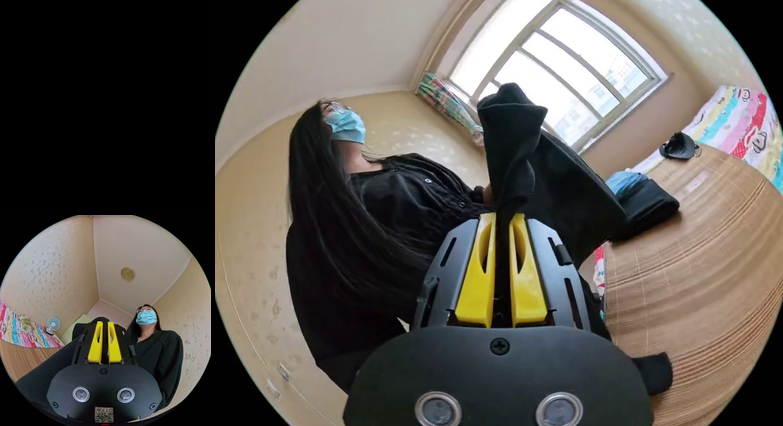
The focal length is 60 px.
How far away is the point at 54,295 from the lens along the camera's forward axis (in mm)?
1144

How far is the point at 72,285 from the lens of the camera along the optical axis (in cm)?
144.3

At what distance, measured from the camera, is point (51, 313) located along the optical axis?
128.8 cm

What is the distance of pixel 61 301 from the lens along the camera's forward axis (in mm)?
1427

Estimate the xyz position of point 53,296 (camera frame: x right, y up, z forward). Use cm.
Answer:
(-134.1, 65.5, 114.4)

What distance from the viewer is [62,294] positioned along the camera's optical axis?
1323 millimetres

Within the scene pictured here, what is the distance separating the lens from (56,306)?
135.3cm

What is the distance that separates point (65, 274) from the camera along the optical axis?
3.499 feet

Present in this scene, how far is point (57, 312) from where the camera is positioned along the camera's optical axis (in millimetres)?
1467

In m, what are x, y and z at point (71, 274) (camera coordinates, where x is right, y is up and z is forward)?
(-0.937, 1.298, 1.215)

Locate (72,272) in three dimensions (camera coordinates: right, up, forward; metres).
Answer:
(-0.922, 1.347, 1.187)

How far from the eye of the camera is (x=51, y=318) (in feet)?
3.811
